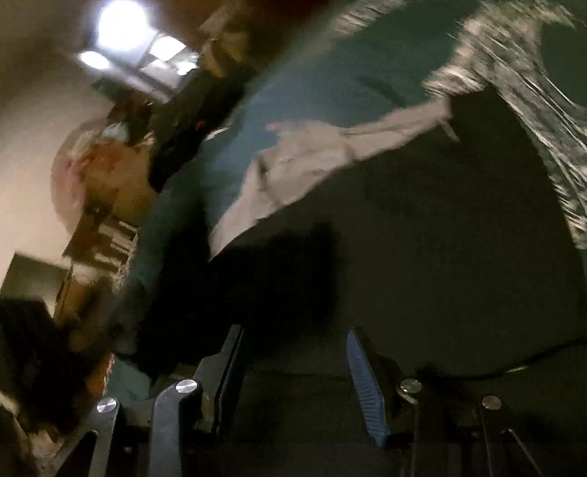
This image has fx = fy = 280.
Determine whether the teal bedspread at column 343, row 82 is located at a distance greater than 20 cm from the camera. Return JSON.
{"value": true}
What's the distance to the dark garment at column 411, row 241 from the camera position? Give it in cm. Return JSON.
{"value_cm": 18.0}
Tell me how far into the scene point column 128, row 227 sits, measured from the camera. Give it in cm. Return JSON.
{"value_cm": 163.9}
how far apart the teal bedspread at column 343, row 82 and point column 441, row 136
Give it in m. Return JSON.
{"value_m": 0.233}
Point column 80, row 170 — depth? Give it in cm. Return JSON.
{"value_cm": 139.6}
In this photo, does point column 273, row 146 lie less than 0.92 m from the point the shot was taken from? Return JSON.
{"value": true}
